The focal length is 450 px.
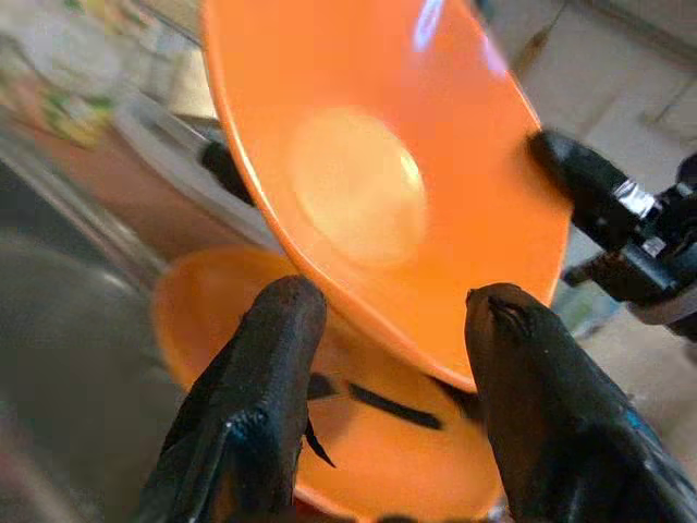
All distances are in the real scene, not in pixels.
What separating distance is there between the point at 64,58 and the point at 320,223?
0.852ft

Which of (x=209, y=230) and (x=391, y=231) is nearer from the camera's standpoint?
(x=391, y=231)

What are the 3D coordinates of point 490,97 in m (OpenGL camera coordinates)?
(0.087, 0.105, -0.276)

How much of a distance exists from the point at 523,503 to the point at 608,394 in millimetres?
22

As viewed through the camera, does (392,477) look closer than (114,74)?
Yes

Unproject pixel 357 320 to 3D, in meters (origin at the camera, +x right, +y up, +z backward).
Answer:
(0.002, -0.020, -0.150)

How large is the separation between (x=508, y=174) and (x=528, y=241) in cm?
4.7

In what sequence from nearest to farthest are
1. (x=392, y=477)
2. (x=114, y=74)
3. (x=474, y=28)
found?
(x=392, y=477)
(x=474, y=28)
(x=114, y=74)

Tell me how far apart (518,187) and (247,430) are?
10.01 inches

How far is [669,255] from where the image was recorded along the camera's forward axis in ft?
0.775

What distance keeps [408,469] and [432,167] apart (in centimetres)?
17.7

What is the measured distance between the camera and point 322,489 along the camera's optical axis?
0.563 feet

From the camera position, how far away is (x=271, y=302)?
0.084m

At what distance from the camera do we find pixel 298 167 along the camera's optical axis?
0.689 feet

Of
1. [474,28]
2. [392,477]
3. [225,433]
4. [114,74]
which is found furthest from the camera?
[114,74]

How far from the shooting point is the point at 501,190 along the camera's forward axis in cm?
27.4

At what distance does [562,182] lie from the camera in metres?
0.265

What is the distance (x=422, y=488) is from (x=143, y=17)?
384mm

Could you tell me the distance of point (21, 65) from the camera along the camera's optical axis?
0.313 metres

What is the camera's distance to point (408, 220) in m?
0.255

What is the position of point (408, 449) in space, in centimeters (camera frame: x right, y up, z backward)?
(3.3, -11.0, -26.0)

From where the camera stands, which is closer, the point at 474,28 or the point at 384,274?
the point at 384,274

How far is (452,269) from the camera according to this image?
24.5cm
